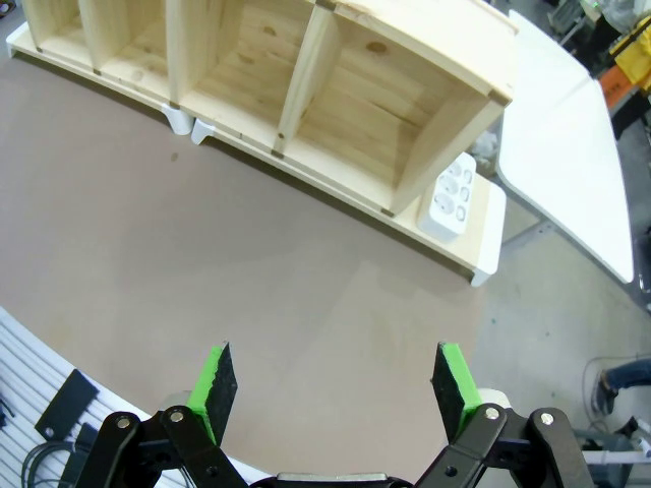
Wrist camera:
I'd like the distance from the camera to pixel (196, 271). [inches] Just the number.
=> 19.9
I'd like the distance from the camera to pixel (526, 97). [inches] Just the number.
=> 38.1
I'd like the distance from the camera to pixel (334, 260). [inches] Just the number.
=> 22.4
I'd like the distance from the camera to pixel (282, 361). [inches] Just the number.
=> 19.5
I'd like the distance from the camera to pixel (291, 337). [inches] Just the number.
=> 20.1
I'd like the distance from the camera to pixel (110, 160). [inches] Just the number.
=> 20.5
